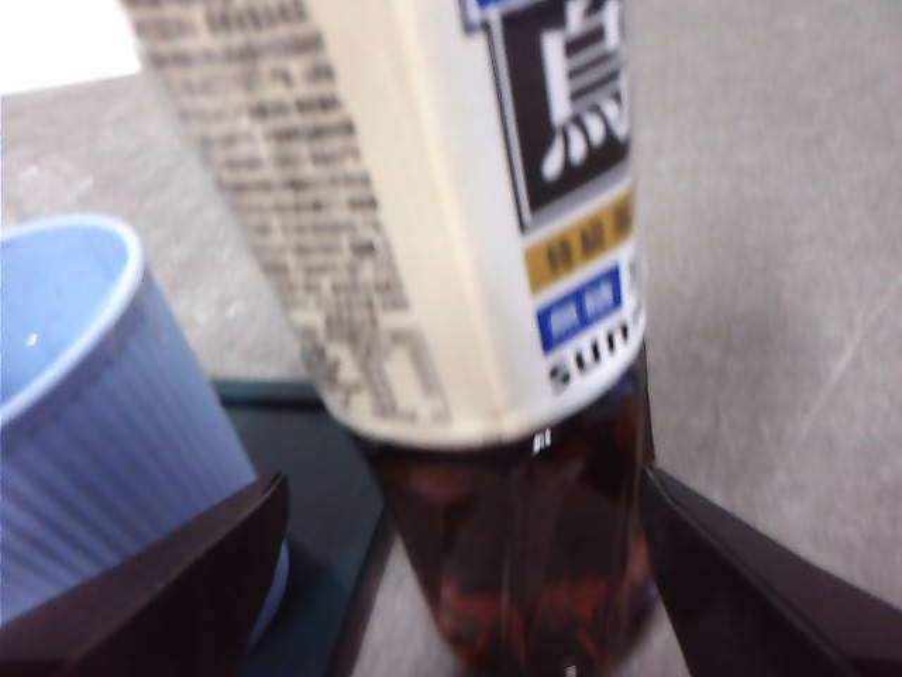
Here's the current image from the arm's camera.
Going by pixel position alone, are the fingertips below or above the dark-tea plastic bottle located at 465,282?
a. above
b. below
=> b.
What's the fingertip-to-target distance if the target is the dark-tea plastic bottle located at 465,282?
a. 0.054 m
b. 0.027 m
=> a.
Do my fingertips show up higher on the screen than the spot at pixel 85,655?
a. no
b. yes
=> b.
